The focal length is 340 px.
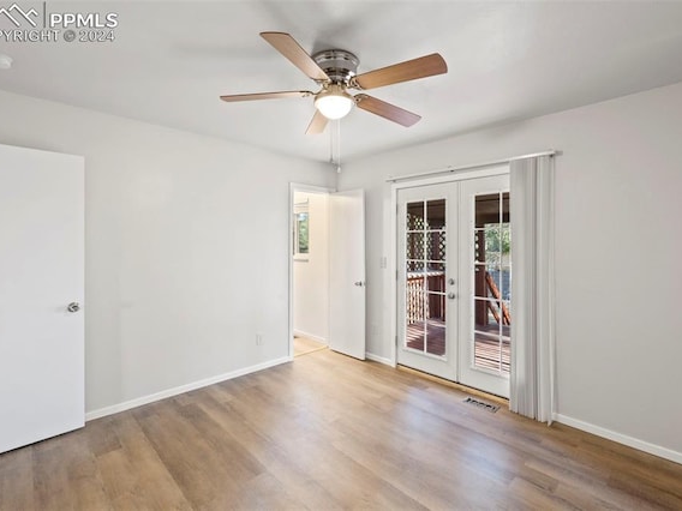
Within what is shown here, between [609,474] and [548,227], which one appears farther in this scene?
[548,227]

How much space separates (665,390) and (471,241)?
1.79 meters

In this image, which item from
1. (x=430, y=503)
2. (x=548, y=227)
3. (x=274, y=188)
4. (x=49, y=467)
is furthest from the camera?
(x=274, y=188)

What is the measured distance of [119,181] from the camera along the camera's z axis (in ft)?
9.83

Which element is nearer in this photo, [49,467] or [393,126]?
[49,467]

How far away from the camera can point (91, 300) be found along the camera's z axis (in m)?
2.87

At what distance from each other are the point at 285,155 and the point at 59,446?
11.1 feet

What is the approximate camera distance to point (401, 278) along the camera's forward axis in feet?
13.1

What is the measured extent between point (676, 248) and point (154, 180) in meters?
4.19

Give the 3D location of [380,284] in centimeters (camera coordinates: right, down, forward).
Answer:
(49, 37, 419)

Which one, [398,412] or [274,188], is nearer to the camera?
[398,412]

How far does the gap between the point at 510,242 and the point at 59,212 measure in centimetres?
366

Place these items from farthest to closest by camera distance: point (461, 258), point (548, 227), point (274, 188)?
point (274, 188) → point (461, 258) → point (548, 227)

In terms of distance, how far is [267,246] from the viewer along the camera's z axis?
4018 millimetres

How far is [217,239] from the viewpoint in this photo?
361 centimetres

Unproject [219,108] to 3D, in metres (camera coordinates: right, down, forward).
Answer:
(-1.00, -1.21, 2.80)

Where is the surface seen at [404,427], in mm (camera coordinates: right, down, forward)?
(505, 1373, 2668)

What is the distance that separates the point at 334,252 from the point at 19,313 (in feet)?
10.2

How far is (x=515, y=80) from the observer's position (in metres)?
2.24

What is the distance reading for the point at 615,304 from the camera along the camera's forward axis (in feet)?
8.18

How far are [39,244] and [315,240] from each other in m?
3.13

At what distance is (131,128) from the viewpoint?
305cm

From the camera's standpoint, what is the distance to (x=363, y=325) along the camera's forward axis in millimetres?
4251
